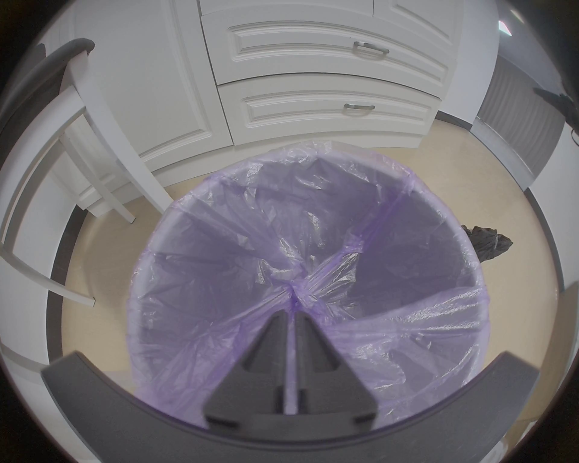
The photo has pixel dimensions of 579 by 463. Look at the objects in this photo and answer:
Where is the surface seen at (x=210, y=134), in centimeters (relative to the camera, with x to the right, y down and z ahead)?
(-22.8, -28.2, 37.7)

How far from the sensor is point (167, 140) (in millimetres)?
344

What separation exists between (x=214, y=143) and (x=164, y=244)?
44.1 cm

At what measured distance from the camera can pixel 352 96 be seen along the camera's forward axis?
35.1 cm

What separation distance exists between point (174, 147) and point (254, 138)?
0.813ft

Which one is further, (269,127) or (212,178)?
(269,127)

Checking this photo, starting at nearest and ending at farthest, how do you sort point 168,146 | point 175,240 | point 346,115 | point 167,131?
point 175,240, point 167,131, point 168,146, point 346,115

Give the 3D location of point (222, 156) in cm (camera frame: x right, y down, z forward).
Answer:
(-21.6, -24.8, 45.6)

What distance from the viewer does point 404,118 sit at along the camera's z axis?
0.420 m

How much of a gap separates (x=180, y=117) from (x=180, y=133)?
2.00 inches

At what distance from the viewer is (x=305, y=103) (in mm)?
360

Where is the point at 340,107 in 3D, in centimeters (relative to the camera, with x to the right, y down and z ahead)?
(15.8, -38.0, 38.1)

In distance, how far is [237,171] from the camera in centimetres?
10.7

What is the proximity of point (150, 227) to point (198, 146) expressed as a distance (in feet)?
0.969

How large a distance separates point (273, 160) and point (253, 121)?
388 mm

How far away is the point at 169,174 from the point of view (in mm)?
446

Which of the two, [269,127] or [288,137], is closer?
[269,127]

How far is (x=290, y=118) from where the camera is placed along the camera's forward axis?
398 mm

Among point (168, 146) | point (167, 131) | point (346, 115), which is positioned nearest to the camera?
point (167, 131)

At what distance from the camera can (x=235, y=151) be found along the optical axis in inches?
17.86

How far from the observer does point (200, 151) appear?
1.347 ft

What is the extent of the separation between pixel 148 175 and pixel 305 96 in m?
0.421

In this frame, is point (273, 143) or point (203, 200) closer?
point (203, 200)
